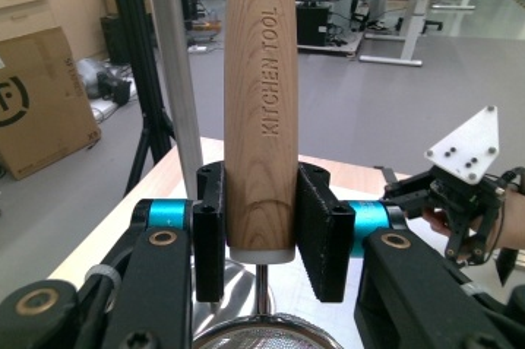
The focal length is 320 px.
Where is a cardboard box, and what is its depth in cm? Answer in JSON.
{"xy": [21, 97], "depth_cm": 149.2}
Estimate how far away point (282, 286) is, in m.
0.42
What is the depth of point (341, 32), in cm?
326.0
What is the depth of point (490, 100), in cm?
221.5
